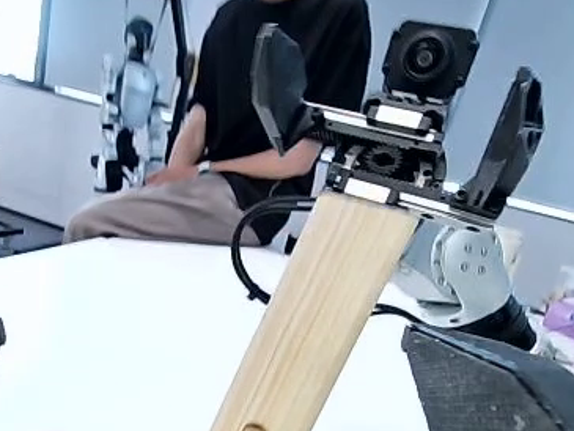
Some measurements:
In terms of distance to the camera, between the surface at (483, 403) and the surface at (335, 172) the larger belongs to the surface at (335, 172).
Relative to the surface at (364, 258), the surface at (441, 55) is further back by 73mm.
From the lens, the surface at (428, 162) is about 264mm away.
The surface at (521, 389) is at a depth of 66mm.
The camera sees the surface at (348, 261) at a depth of 173mm.
